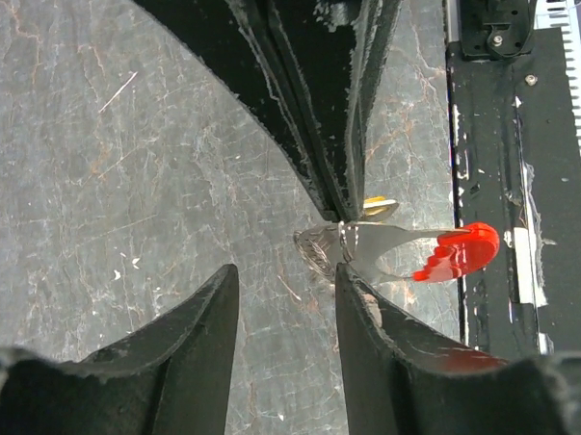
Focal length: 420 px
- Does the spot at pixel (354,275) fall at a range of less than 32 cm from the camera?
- yep
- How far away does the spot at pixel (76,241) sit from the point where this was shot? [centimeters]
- Its depth is about 47.0 cm.
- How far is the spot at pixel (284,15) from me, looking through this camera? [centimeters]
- Around 7.5 cm.
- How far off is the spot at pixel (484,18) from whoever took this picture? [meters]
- 0.440 m or so.
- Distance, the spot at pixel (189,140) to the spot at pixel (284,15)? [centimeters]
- I get 42.3 cm.
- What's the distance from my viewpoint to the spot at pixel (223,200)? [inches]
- Around 17.7 in.
